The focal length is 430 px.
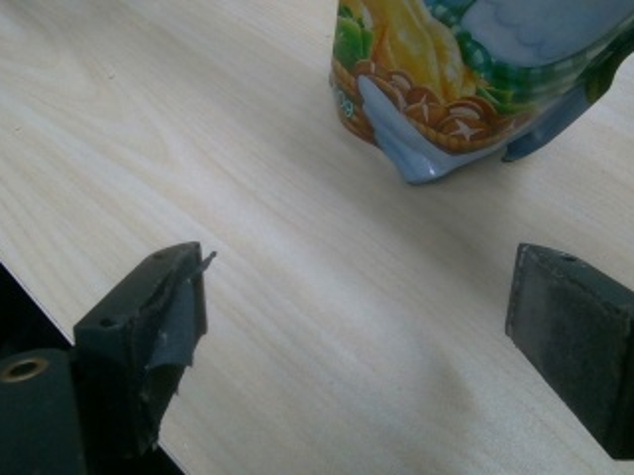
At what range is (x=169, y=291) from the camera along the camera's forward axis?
0.07 meters

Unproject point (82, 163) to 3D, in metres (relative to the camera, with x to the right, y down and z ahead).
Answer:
(-0.087, -0.028, 0.159)

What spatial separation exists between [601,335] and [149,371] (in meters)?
0.07

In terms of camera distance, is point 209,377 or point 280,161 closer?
point 209,377

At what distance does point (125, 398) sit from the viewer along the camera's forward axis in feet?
0.20

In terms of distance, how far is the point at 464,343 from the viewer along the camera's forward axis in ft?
0.42

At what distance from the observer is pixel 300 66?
18.7cm

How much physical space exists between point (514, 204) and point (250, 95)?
0.11 metres

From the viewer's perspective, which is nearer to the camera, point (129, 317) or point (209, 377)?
point (129, 317)

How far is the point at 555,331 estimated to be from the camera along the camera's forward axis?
0.08 m

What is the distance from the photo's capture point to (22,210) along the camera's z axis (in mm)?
148

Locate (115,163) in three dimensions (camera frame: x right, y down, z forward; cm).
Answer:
(-7.5, -2.8, 15.9)

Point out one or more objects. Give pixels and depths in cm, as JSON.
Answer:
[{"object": "yellow printed pouch", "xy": [480, 68], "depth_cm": 11.5}]

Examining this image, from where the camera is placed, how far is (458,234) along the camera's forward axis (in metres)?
0.15

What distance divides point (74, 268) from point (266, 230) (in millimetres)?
63

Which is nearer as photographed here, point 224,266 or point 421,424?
point 421,424

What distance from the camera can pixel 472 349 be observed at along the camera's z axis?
12.9cm

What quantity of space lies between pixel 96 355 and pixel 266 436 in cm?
6.8
